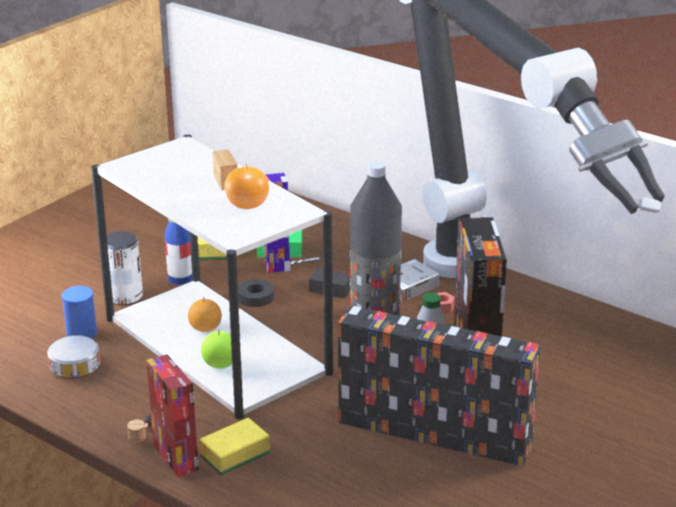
If you measured straight from the cylinder at [79, 312] to the surface at [361, 388] with a ruler, what would you get? Roughly is fine. It's about 0.5 m.
From the camera, how far is the cylinder at [79, 312]? Roughly is fine. Maybe 2.4 m.
camera to the box at [172, 415] distance pls
Roughly is fine. Roughly 2.0 m from the viewpoint.
Work out how far the can at [73, 357] is from the camera's viewpoint. Roughly is fine. Around 2.3 m.
Looking at this photo, is the surface at [273, 177] or the surface at [526, 399] farther from where the picture was taken? Probably the surface at [273, 177].
